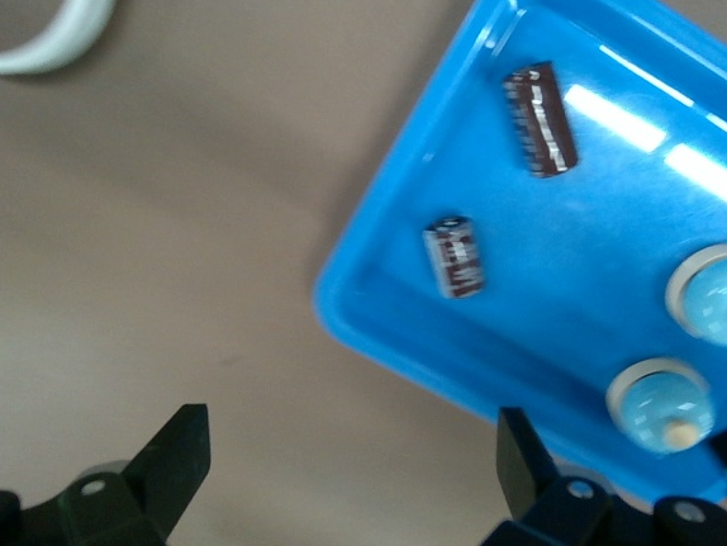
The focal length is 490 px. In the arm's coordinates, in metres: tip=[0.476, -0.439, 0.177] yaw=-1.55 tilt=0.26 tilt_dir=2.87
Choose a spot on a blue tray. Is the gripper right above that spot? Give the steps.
Blue tray: at (393, 255)
Going straight down, the gripper lands at: (388, 250)
Error right in the picture ≈ 0.003 m
Error up in the picture ≈ -0.004 m
Picture right, in the arm's axes = (cos(yaw), sin(yaw)) = (cos(-1.55), sin(-1.55)) = (0.021, -1.000)
Picture up, in the arm's axes = (-sin(yaw), cos(yaw)) = (1.000, 0.021)
Move = error right × picture right + error up × picture up = 0.003 × (0.021, -1.000) + (-0.004) × (1.000, 0.021) = (-0.004, -0.003) m
Target = tip + move = (0.476, -0.439) + (-0.004, -0.003) = (0.472, -0.442) m
Distance to move = √((-0.004)² + (-0.003)²) = 0.005 m
Lined up (within 0.02 m)? 0.005 < 0.02, so yes
